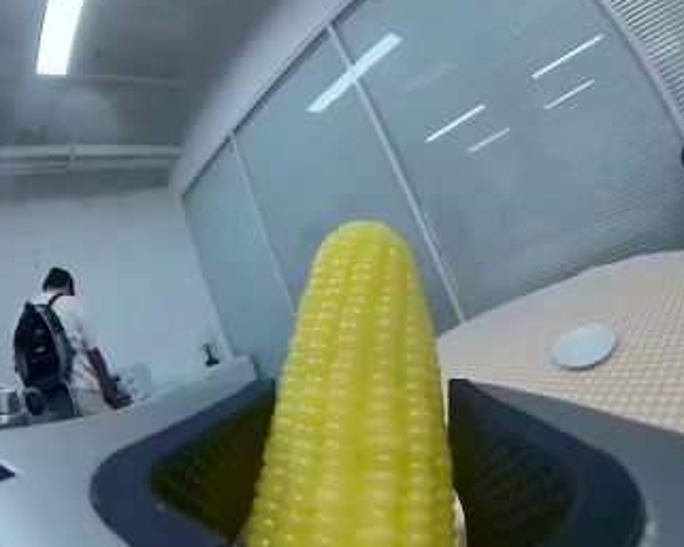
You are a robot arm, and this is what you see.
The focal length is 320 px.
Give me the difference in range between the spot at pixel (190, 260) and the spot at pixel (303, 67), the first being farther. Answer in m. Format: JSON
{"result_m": 1.29}
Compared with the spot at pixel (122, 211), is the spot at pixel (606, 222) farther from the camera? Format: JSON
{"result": false}
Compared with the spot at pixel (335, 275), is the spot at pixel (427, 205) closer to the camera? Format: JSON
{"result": false}
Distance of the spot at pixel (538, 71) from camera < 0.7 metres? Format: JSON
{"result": false}
